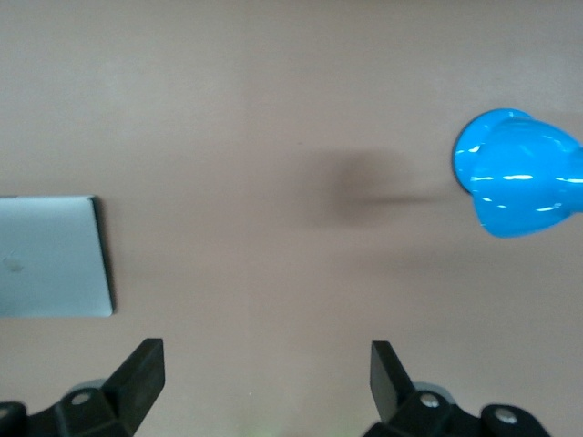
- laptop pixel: (50, 256)
